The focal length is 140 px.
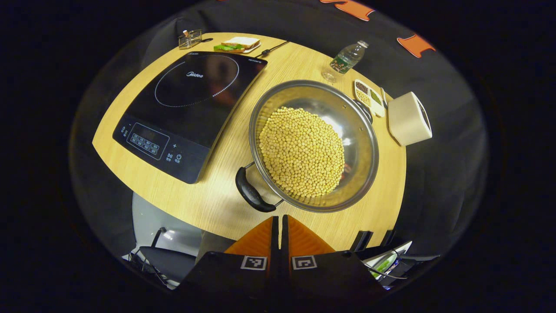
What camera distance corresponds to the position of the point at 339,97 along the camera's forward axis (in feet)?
0.740

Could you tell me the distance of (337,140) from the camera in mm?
259

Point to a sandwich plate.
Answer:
(238, 44)

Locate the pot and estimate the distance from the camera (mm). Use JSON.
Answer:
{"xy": [364, 174], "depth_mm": 210}

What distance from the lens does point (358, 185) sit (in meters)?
0.205

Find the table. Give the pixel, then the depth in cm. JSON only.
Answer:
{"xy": [217, 208], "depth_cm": 18.9}

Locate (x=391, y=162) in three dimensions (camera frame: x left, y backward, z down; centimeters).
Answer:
(-33.9, -30.9, 1.2)

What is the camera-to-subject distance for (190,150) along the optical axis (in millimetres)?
156

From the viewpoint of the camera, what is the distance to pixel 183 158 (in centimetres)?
15.0

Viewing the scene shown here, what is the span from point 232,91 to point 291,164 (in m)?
0.168

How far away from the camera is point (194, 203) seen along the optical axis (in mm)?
180

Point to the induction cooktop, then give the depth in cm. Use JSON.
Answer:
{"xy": [191, 100], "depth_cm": 17.2}

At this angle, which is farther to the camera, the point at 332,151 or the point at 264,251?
the point at 332,151

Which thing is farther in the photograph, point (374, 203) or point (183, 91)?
point (374, 203)

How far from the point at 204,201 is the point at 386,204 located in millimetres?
434

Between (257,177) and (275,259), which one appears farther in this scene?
(257,177)

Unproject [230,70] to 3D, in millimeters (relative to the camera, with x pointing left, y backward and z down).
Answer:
(90, -207, -194)

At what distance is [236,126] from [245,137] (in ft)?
0.091

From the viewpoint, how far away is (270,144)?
220mm

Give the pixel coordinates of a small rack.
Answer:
[190, 38]

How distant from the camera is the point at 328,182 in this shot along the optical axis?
9.23 inches

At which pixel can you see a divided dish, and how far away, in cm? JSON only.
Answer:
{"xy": [368, 96], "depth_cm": 32.1}

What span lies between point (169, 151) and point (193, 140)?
0.041 metres
